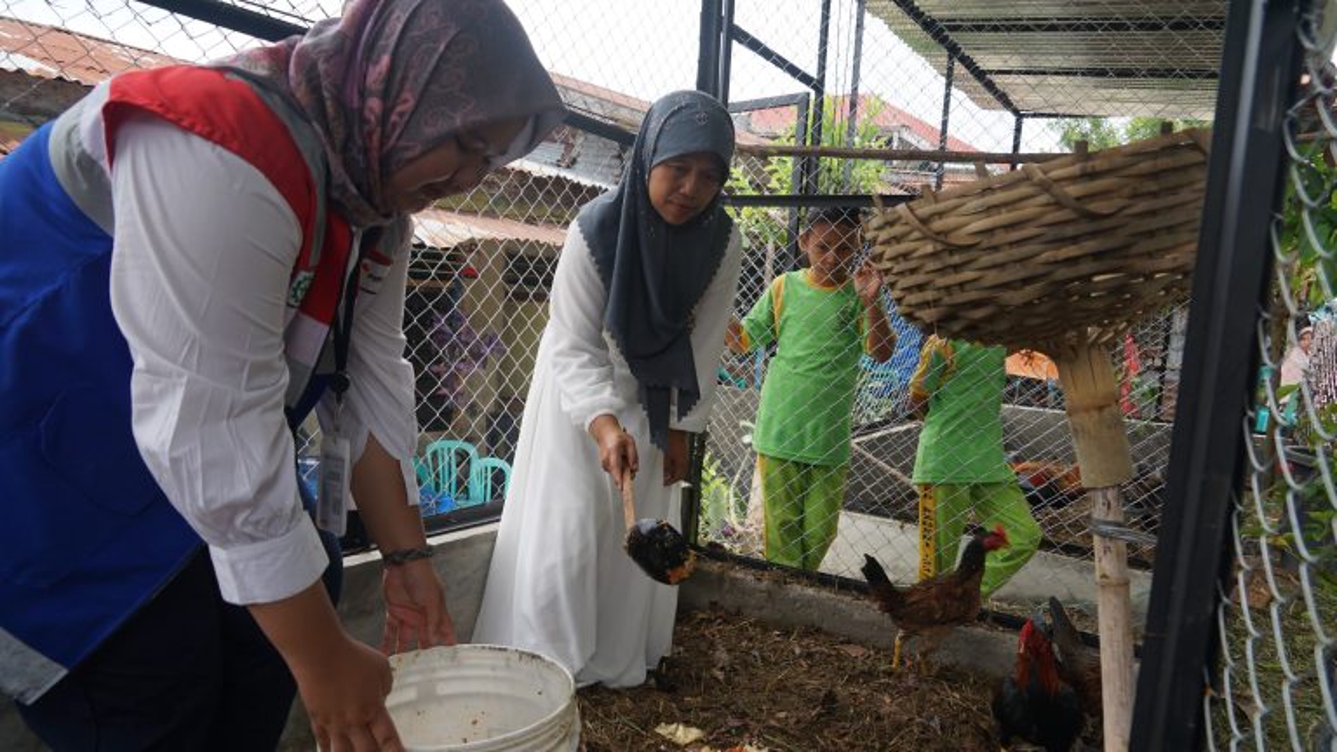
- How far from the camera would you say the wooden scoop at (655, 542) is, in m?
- Close to 1.651 meters.
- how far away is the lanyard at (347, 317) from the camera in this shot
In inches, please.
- I'd say 42.9 inches.
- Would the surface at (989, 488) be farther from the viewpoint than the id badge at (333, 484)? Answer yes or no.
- Yes.
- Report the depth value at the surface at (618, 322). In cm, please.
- About 183.5 centimeters.
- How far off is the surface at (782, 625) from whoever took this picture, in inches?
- About 93.2 inches from the camera.
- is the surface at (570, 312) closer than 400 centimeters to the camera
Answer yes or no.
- Yes.
